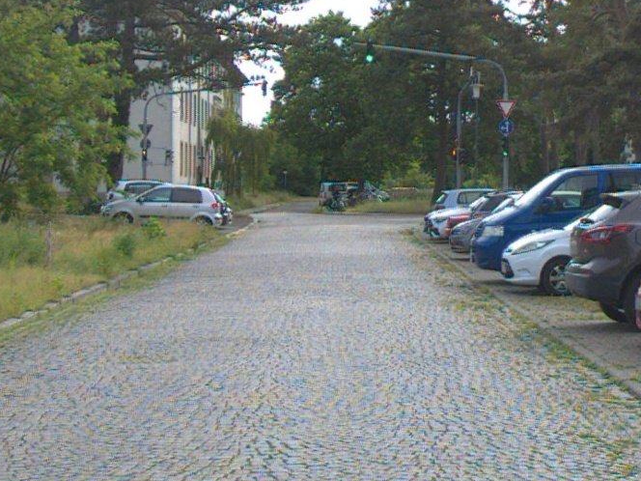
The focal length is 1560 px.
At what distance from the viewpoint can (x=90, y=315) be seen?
20002 mm

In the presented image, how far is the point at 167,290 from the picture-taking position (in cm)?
2427

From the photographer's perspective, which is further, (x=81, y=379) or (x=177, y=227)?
(x=177, y=227)

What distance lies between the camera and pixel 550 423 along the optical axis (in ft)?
33.7

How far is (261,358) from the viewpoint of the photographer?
14227mm

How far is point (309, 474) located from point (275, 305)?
40.3ft

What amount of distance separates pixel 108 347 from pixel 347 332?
8.28 feet

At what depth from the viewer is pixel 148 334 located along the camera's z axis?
17.0 metres

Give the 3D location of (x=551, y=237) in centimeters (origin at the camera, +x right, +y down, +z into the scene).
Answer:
(358, -5, 2394)

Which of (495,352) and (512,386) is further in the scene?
(495,352)

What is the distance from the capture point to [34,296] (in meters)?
20.4

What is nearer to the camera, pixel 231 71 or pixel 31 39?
pixel 31 39

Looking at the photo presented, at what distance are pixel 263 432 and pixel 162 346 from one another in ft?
19.3

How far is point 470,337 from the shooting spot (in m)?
16.2

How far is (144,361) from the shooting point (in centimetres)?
1427

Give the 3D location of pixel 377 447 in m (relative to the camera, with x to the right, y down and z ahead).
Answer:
(0.34, 1.17, 9.25)

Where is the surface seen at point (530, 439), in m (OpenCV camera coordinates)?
(1.30, 1.17, 9.60)

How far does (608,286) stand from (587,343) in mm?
1456

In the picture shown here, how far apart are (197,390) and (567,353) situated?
4.82 meters

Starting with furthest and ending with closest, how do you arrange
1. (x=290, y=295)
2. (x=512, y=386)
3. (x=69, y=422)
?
(x=290, y=295), (x=512, y=386), (x=69, y=422)

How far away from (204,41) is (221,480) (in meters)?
59.7

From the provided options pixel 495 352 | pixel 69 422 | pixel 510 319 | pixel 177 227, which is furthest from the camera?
pixel 177 227

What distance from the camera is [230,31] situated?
72.7 metres
